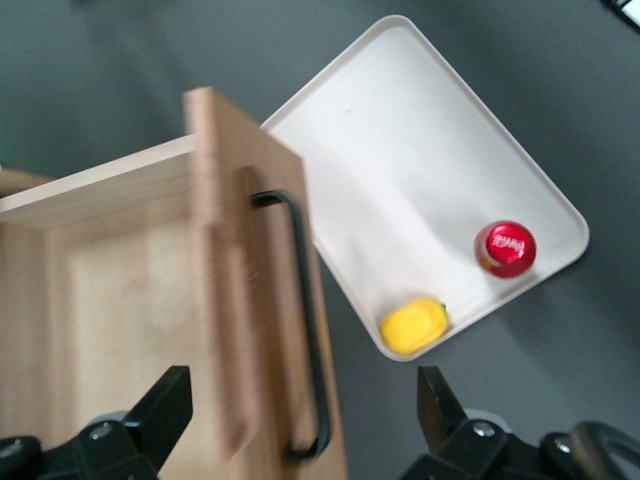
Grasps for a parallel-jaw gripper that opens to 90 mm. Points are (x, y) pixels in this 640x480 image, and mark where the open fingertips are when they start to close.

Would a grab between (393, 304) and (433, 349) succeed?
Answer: Yes

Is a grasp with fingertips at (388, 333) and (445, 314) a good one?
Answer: No

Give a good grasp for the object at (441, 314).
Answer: [[399, 299], [433, 351]]

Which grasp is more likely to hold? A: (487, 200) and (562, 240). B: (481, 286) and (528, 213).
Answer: B

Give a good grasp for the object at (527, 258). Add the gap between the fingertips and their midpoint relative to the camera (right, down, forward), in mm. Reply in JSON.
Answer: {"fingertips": [[474, 224], [536, 277]], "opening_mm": 80, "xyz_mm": [187, 10, 400]}

